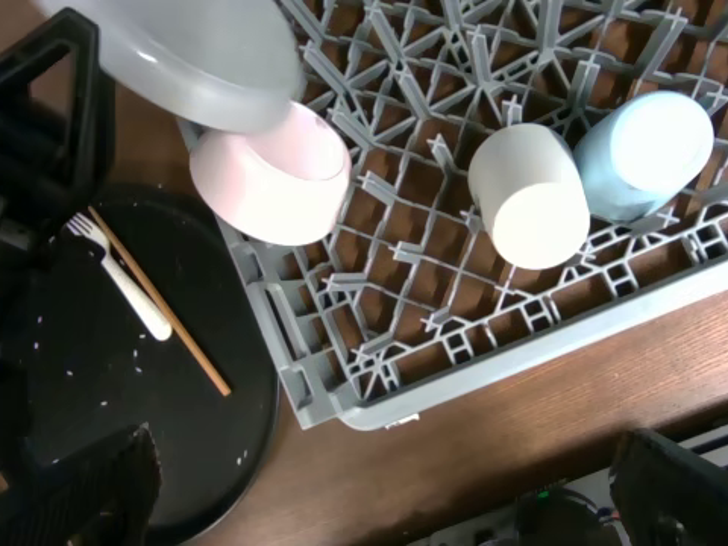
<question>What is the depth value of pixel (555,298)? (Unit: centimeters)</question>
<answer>approximately 38.1 centimeters</answer>
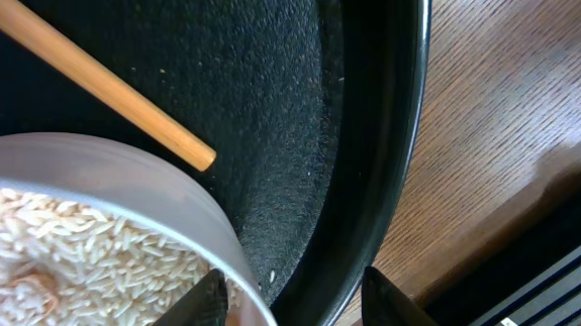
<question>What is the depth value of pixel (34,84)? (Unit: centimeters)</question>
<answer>approximately 9.2 centimeters</answer>
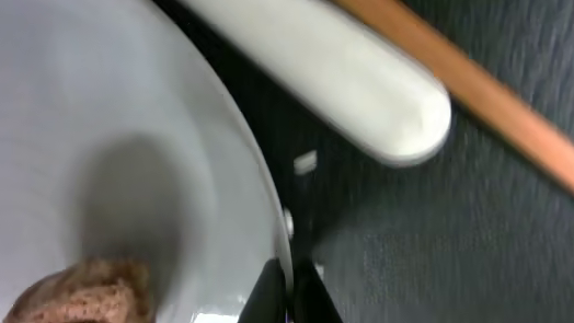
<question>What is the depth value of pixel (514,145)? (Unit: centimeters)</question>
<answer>approximately 8.9 centimeters</answer>
